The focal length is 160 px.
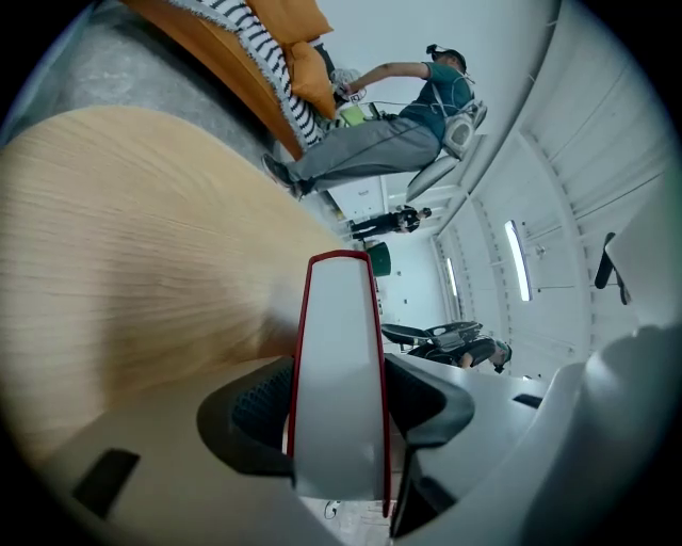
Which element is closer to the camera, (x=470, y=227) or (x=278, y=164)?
(x=278, y=164)

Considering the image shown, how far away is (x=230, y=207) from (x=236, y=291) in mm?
78

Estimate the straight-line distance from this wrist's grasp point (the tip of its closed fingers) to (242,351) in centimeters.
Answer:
9.0

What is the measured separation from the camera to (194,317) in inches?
3.33

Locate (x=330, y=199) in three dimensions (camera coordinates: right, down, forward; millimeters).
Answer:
(-126, -1103, 2194)

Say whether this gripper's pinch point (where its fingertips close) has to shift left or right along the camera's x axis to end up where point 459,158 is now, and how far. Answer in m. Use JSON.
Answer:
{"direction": "right", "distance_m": 0.761}

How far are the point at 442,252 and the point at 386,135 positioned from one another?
4.805 meters

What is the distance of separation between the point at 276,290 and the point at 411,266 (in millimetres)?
5154

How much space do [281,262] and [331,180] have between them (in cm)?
109.6

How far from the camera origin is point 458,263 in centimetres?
398.0

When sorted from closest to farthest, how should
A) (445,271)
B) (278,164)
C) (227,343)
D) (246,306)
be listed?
(227,343), (246,306), (278,164), (445,271)

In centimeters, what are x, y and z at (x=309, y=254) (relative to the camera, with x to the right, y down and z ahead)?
(-5.3, -3.9, 28.0)

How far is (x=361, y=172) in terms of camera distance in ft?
3.151

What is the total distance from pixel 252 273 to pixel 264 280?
19 millimetres

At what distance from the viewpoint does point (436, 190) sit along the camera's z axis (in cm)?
281.1

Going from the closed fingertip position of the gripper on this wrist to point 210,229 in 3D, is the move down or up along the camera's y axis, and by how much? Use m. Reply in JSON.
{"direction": "up", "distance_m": 0.090}

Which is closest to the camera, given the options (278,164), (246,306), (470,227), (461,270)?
(246,306)

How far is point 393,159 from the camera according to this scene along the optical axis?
822 millimetres

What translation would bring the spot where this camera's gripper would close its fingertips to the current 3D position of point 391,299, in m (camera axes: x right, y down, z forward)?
(1.606, 0.657, 4.736)

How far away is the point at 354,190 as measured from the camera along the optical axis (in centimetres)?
173.6

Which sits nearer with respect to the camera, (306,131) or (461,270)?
(306,131)

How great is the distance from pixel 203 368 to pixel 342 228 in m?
2.716

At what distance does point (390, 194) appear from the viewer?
2.876 meters

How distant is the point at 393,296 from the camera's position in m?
4.833

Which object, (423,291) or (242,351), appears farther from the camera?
(423,291)

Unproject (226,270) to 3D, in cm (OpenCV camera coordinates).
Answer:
(-9.3, -0.5, 11.7)

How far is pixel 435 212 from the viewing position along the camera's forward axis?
11.859ft
